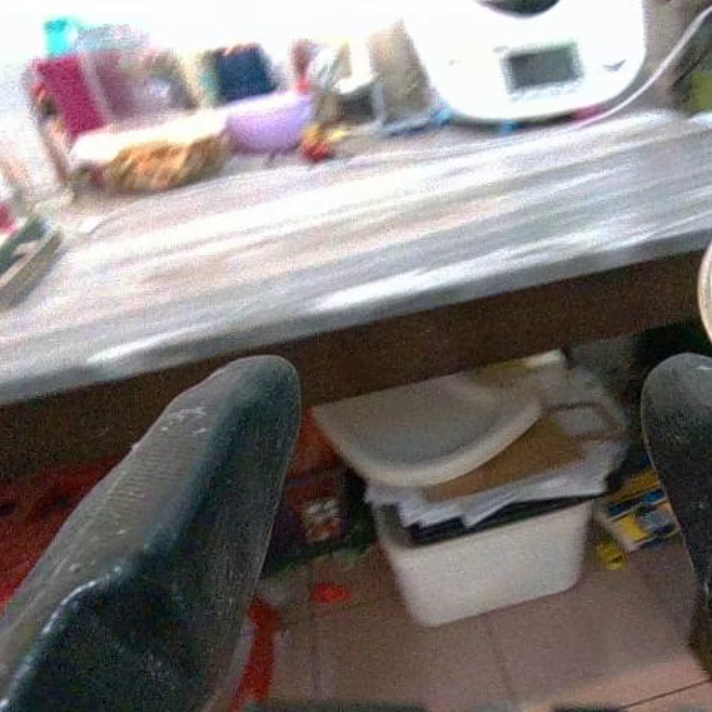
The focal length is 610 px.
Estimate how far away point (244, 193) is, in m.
0.642
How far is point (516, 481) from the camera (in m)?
0.837
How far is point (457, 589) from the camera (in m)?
0.905
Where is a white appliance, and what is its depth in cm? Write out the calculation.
Location: (506, 60)
Endpoints: (420, 60), (643, 60)
Size in pixels = 643 − 420 = 223 px
Actual size ≈ 26.9 cm
Depth = focal length × actual size / size in pixels = 610 × 26.9 / 223 = 73.6 cm
